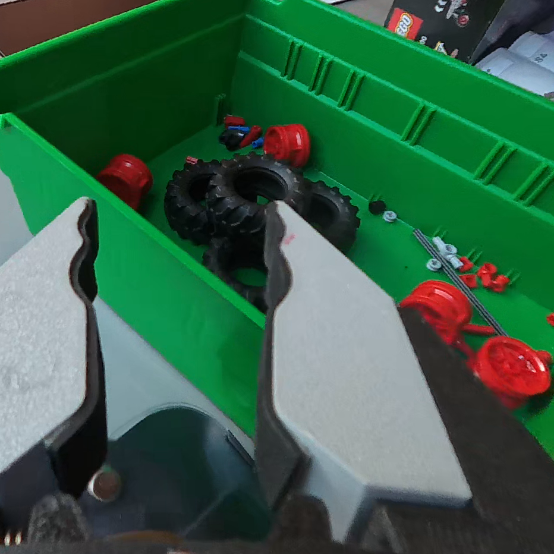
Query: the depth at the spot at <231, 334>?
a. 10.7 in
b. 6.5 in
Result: b
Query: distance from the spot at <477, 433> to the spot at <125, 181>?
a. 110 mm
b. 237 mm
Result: b
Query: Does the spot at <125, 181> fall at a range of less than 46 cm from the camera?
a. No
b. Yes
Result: b
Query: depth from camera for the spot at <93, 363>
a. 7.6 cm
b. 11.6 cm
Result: a
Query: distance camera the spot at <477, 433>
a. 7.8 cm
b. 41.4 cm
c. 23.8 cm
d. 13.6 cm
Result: a
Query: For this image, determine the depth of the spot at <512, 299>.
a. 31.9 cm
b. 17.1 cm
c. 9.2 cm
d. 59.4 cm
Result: a
